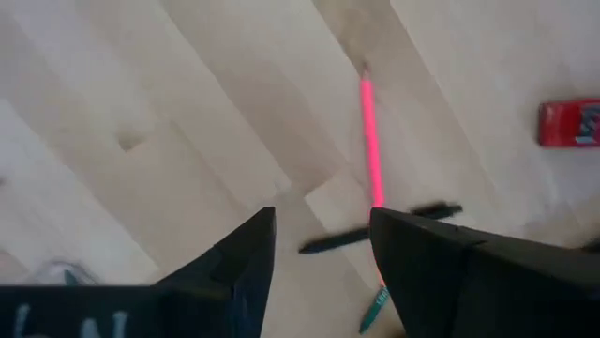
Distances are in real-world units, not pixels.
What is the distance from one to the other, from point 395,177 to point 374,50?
4.18 inches

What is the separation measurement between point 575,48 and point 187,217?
1.142 ft

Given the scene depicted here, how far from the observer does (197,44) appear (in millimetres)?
229

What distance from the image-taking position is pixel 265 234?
8.0cm

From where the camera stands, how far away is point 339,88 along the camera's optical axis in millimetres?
240

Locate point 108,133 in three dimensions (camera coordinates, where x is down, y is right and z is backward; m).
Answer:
(-0.026, -0.157, -0.242)

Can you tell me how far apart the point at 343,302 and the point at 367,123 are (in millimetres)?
171

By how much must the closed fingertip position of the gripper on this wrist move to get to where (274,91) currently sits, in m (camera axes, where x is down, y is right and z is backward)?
(-0.078, -0.032, -0.130)

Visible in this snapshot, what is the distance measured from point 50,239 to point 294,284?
221 millimetres

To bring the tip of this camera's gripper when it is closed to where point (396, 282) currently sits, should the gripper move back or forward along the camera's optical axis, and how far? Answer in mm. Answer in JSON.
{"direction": "back", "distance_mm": 20}

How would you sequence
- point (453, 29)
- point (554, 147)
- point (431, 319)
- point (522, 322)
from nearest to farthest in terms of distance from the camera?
point (522, 322)
point (431, 319)
point (453, 29)
point (554, 147)

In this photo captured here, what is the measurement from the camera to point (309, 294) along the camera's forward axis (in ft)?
0.931

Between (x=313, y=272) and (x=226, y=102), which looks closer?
(x=226, y=102)

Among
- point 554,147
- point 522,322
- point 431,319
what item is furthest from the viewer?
point 554,147

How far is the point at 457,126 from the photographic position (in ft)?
0.821

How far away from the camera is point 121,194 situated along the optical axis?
0.255 m

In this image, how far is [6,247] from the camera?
0.862 feet

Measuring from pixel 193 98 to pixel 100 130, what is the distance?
8.1 cm

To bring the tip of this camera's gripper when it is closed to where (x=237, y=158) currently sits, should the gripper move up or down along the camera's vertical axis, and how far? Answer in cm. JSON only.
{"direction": "up", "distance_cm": 2.5}

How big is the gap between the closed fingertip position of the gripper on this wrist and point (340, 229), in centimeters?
16.6

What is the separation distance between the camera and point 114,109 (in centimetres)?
23.8

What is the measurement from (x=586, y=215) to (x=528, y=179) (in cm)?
7.1

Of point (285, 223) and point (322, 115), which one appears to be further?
point (285, 223)

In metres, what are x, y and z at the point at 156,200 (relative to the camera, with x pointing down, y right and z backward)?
(0.029, -0.124, -0.257)

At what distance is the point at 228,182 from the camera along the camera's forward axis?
0.255 metres

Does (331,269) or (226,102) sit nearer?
(226,102)

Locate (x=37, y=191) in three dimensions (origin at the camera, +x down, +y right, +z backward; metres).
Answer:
(0.021, -0.224, -0.252)
